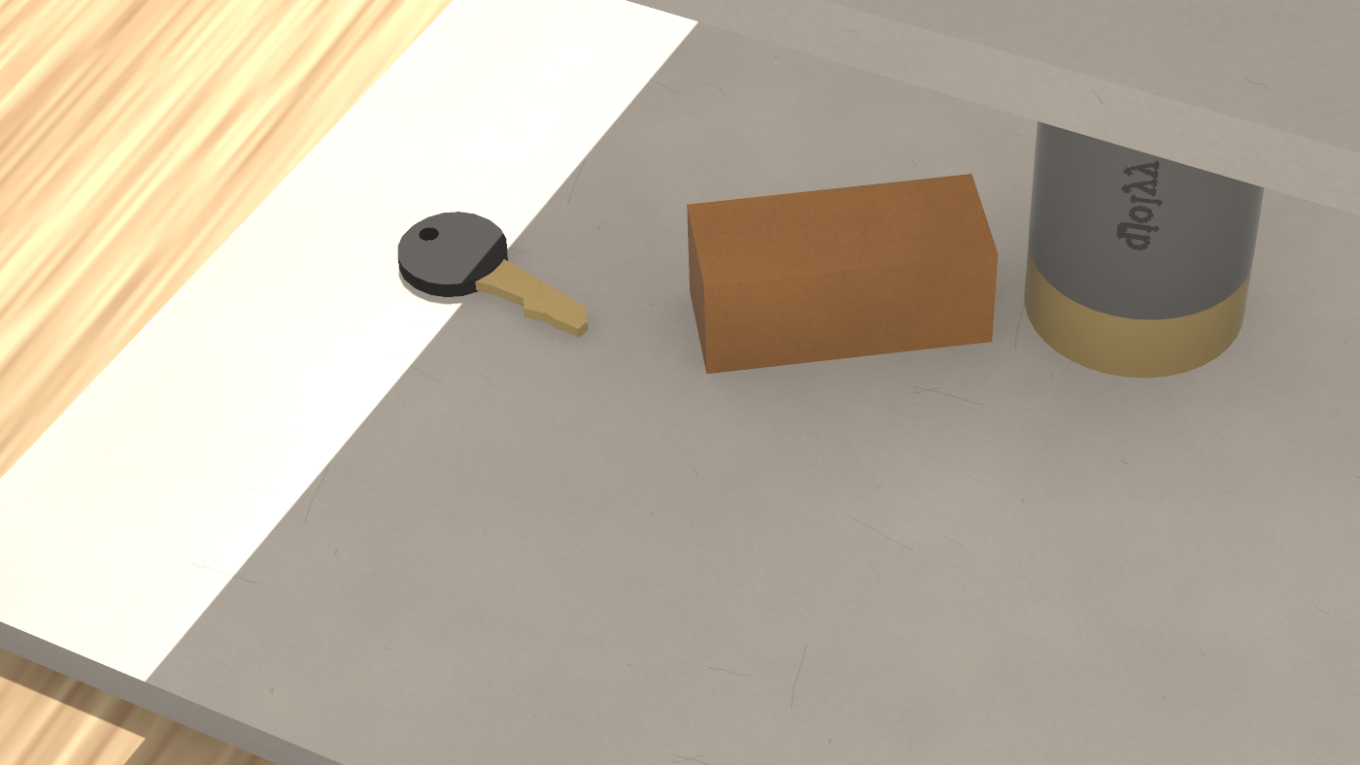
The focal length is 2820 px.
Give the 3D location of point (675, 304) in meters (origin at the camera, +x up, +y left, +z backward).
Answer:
(0.015, 0.001, -0.549)

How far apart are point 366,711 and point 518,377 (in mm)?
84

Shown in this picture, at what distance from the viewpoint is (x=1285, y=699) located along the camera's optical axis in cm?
47.5

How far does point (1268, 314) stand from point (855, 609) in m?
0.110

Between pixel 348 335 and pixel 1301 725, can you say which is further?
pixel 348 335

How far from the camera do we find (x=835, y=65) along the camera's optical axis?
60.2cm

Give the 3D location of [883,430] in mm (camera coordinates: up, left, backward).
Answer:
(-9, -38, -523)

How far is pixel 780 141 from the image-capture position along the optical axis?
0.584 meters

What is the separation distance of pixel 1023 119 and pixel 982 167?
0.059 ft

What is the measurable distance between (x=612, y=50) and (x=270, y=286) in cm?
9.9

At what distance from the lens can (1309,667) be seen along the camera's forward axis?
480 millimetres

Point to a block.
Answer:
(841, 273)

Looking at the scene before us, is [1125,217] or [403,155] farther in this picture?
[403,155]

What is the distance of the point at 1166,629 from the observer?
0.487 metres

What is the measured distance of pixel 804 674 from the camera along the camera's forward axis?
0.482 meters

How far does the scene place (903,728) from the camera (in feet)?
1.551

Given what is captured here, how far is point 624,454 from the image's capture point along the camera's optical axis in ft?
1.707

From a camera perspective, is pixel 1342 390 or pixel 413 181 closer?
pixel 1342 390
